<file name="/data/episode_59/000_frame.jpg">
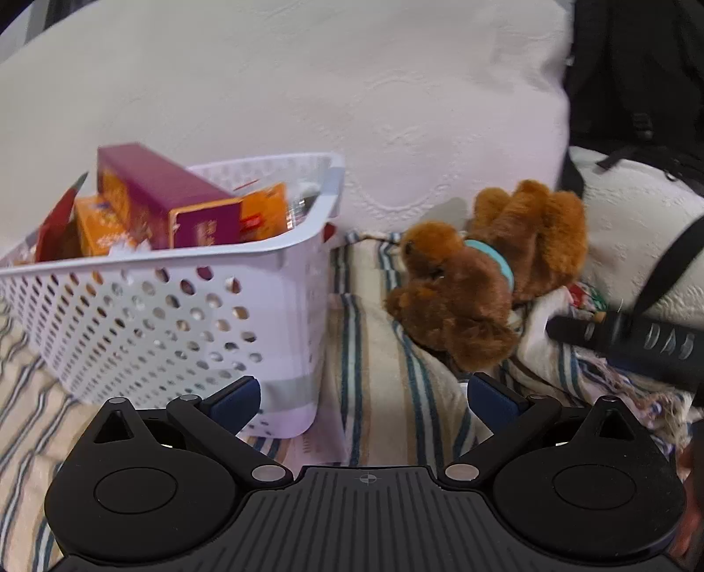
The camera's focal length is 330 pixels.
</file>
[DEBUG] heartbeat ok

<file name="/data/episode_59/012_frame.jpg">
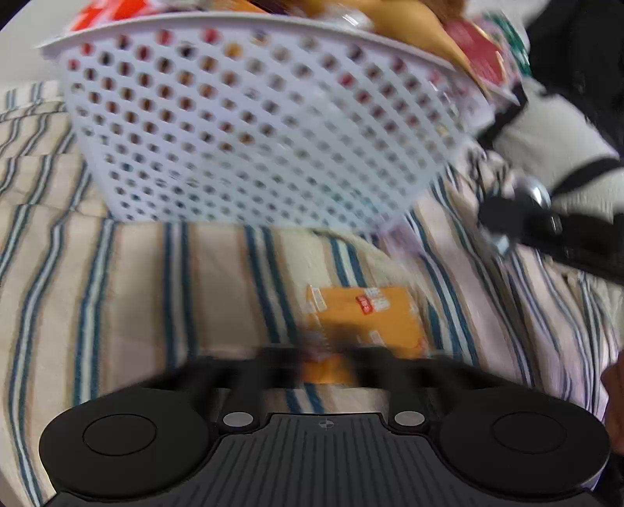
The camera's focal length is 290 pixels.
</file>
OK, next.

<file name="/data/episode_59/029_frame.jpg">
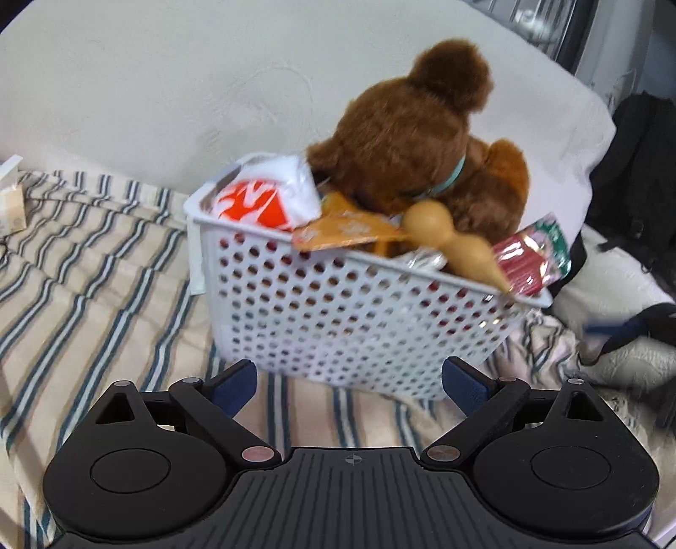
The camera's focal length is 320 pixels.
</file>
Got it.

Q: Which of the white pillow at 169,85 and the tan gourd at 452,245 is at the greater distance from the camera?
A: Between the white pillow at 169,85 and the tan gourd at 452,245, the object deeper in the scene is the white pillow.
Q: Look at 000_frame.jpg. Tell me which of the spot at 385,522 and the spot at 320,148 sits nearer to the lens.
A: Of the spot at 385,522 and the spot at 320,148, the one in front from the camera's view is the spot at 385,522.
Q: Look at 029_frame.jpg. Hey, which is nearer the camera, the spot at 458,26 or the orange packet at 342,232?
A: Of the spot at 458,26 and the orange packet at 342,232, the one in front from the camera's view is the orange packet at 342,232.
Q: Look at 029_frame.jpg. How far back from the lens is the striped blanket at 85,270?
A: From the lens, the striped blanket at 85,270 is about 28 cm away.
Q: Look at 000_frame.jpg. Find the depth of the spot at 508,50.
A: Measured from the camera, the spot at 508,50 is 30 cm away.
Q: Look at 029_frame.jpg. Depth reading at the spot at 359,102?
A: The camera depth at the spot at 359,102 is 20 cm.
